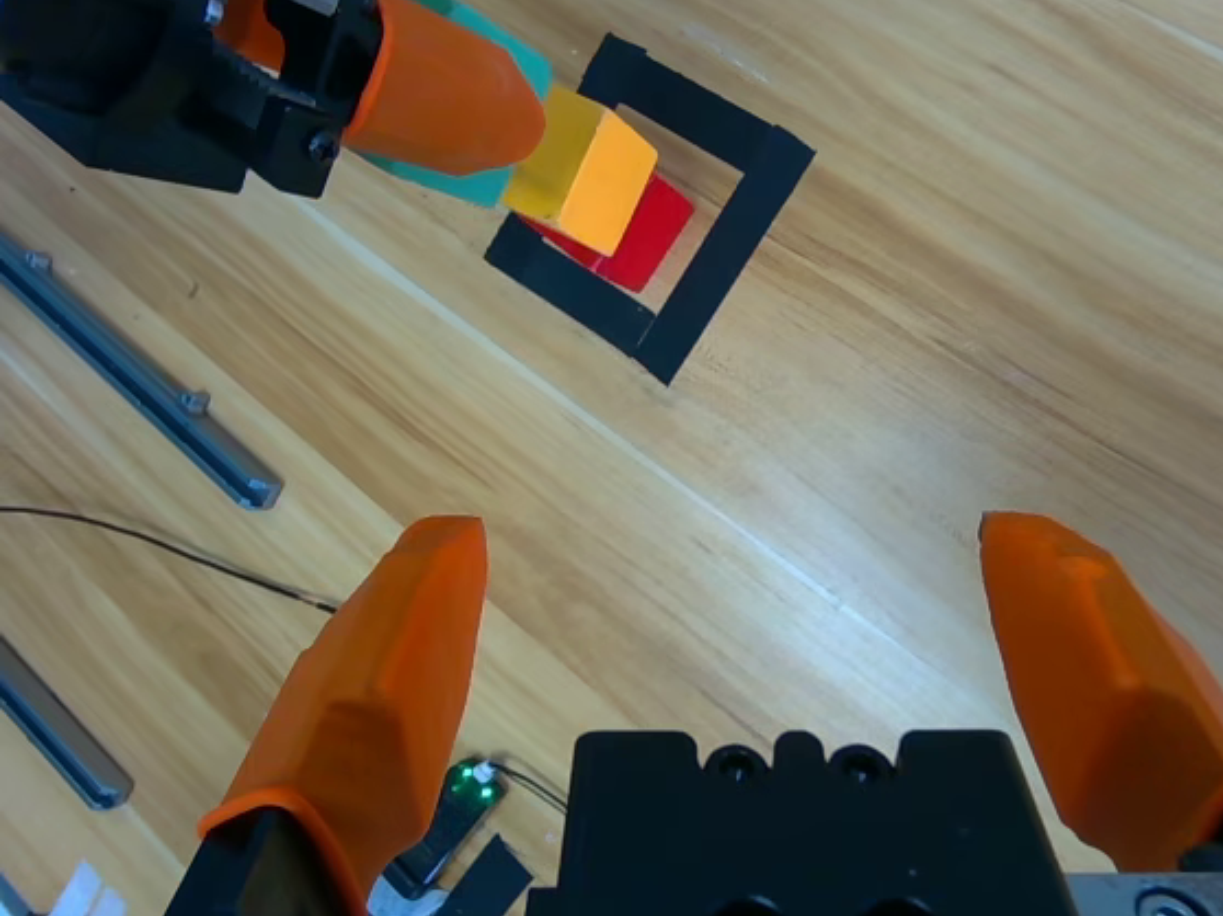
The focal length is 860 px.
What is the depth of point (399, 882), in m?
0.365
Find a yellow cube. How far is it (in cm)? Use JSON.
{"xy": [581, 182], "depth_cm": 26.0}
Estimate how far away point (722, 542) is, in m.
0.330
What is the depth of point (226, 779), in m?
0.421
